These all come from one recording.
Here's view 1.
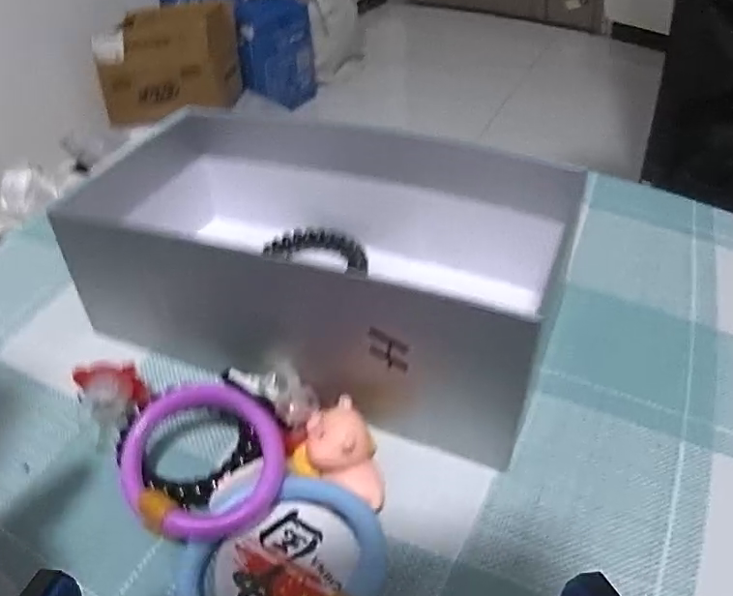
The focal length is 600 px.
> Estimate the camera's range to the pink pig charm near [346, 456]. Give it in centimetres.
16.7 cm.
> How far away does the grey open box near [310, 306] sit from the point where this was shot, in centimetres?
17.3 cm.
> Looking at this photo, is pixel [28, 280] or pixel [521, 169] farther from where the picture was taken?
Pixel [28, 280].
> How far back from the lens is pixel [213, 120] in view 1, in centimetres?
26.6 cm.
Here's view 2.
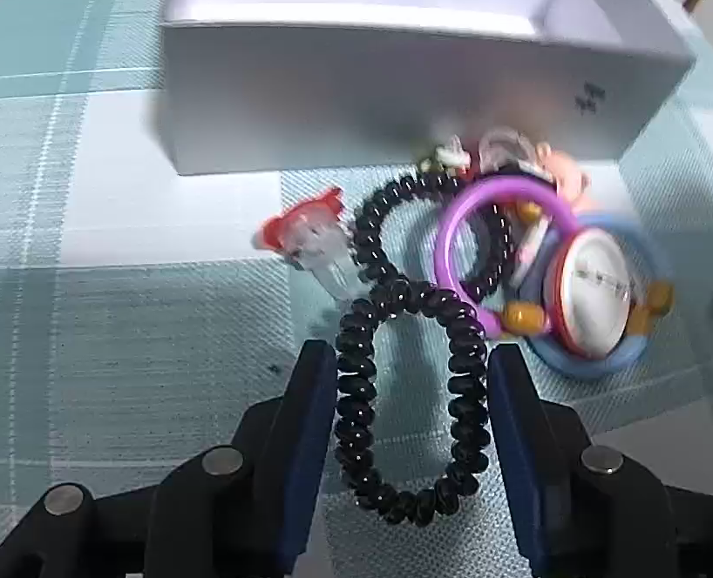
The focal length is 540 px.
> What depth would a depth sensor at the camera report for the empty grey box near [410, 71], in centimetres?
14.1 cm.
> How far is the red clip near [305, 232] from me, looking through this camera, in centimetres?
15.2 cm.
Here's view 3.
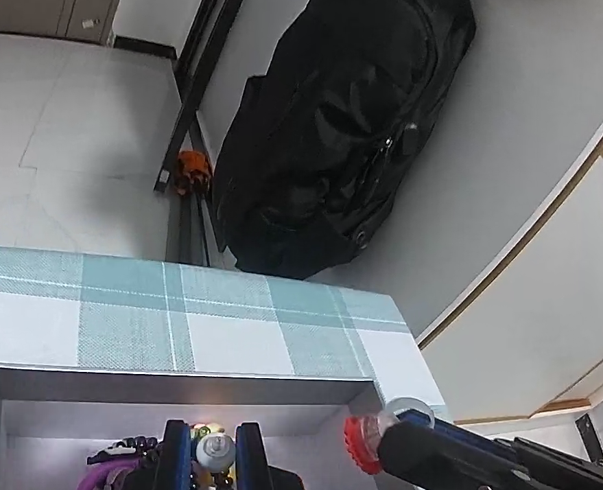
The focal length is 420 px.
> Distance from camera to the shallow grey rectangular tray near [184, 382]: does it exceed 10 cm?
Yes.
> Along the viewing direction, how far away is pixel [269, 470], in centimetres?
8.6 cm.
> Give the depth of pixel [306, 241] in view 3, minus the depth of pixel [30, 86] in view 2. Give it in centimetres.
33.5 cm.
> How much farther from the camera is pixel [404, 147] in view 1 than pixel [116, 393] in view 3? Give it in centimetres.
8.6 cm.
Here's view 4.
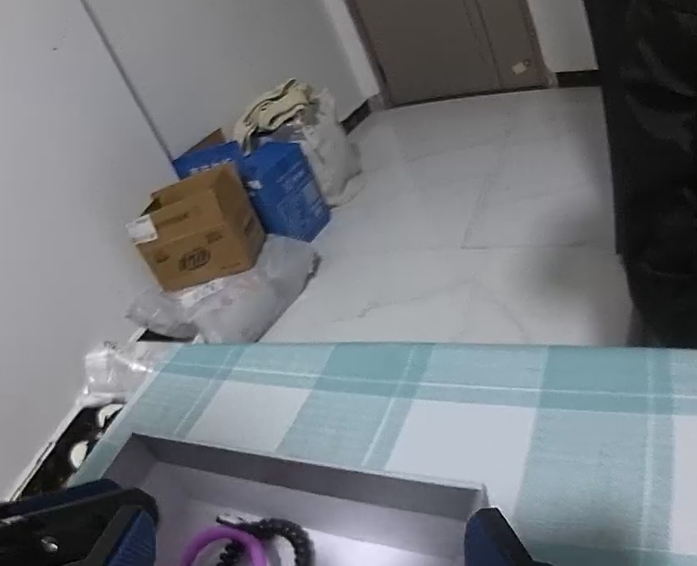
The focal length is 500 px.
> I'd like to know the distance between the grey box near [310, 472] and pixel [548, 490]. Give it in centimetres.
10.8 cm.
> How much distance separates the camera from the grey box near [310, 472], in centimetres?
18.2 cm.
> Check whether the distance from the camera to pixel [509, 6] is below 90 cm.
No.
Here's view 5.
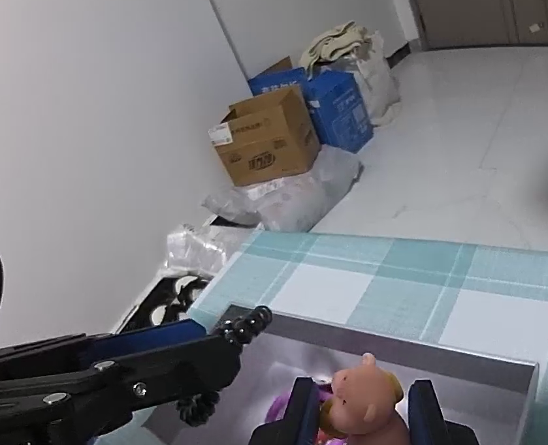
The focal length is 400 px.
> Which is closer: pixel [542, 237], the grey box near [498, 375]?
The grey box near [498, 375].
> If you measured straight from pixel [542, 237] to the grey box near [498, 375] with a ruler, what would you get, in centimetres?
80.1 cm.
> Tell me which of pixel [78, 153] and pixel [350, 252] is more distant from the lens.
Pixel [78, 153].
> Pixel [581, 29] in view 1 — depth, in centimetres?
219.9 cm.
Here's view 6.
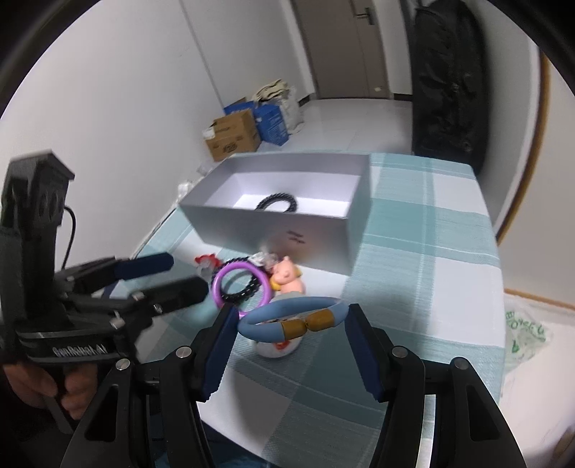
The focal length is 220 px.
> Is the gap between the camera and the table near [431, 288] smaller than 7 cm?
No.
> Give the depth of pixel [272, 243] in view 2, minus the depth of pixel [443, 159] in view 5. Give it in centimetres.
-102.7 cm.
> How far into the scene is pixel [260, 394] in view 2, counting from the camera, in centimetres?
14.5 cm.
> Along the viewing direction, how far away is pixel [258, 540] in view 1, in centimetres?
15.5 cm.
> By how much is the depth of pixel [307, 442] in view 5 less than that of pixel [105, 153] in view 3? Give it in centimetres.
106.5 cm.
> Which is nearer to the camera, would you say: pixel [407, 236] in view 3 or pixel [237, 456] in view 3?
Pixel [237, 456] in view 3.
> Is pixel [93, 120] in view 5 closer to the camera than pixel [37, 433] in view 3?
No.
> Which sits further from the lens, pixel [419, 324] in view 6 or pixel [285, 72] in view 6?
Pixel [285, 72] in view 6.
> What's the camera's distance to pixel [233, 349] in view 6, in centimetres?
16.0 cm.
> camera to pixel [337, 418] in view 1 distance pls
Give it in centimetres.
17.3 cm.
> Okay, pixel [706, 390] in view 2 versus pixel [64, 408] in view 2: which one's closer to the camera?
Pixel [64, 408] in view 2.
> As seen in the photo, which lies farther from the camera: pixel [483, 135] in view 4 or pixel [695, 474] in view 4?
Pixel [483, 135] in view 4.
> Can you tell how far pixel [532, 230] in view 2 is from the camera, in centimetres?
16.3 cm.
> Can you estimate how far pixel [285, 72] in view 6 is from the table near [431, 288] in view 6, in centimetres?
229.2 cm.
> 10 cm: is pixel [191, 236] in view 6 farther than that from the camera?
Yes.
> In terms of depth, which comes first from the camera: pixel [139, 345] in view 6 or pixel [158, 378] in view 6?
Pixel [158, 378] in view 6.
